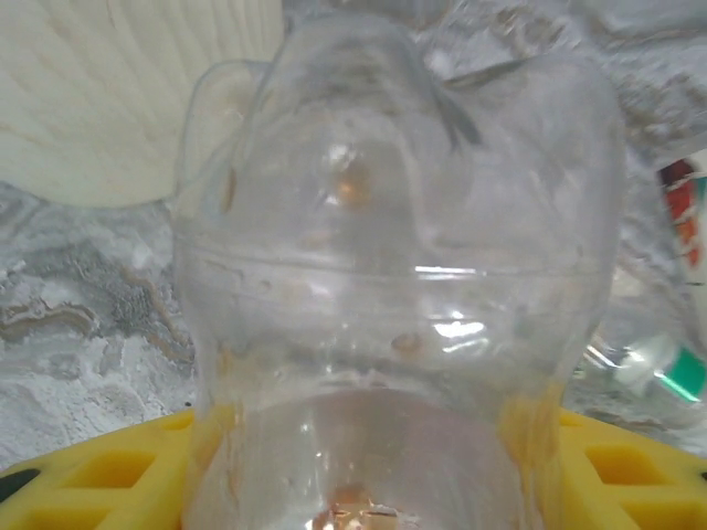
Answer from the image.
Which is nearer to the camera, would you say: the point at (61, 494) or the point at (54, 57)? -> Of the two, the point at (61, 494) and the point at (54, 57), the one nearest the camera is the point at (61, 494).
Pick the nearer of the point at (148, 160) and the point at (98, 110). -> The nearer to the camera, of the point at (148, 160) and the point at (98, 110), is the point at (98, 110).
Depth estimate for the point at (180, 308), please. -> From where the picture was taken, the point at (180, 308) is about 10.2 in away.
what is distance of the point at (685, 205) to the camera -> In camera coordinates, the point at (685, 205) has a depth of 9.5 in.
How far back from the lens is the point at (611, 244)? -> The estimated depth of the point at (611, 244) from the camera is 10.9 in.
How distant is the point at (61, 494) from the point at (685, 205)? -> The segment joining the point at (685, 205) and the point at (61, 494) has a length of 11.7 in.
